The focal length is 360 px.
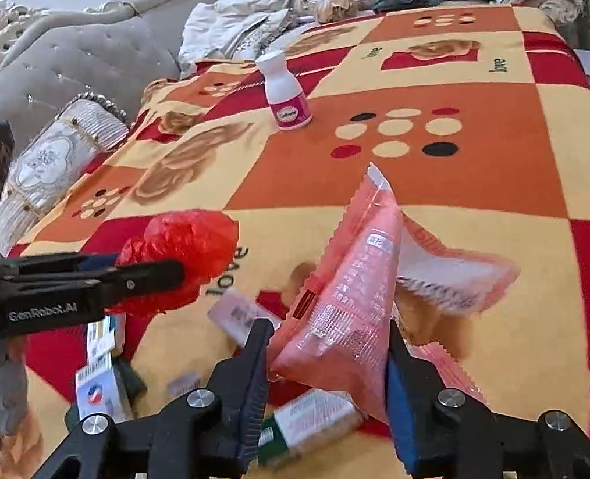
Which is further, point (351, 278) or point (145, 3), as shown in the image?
point (145, 3)

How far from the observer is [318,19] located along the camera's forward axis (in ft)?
4.236

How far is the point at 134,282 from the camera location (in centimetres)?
17.9

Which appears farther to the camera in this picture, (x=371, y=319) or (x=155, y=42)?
(x=155, y=42)

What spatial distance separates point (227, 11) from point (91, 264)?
1787 mm

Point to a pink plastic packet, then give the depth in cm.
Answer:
(361,286), 10.0 cm

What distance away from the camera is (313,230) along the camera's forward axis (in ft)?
1.026

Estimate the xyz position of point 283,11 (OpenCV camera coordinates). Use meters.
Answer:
(-0.072, -1.077, 1.456)

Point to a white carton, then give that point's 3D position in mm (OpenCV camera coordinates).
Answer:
[239, 318], at (-38, 53, 235)

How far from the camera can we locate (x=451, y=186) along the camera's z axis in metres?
0.288

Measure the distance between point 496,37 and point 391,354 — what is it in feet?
2.175

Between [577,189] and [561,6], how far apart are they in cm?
98.8

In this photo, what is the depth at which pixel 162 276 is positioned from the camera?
19.4 cm

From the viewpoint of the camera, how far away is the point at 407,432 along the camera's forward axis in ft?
0.230

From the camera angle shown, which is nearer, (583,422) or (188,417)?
(188,417)

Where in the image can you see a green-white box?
[309, 422]

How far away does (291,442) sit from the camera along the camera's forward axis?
0.172 meters

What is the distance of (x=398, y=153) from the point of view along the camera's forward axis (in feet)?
1.140

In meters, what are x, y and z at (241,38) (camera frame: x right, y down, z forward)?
(-0.251, -0.901, 1.424)

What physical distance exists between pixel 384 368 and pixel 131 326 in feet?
0.956
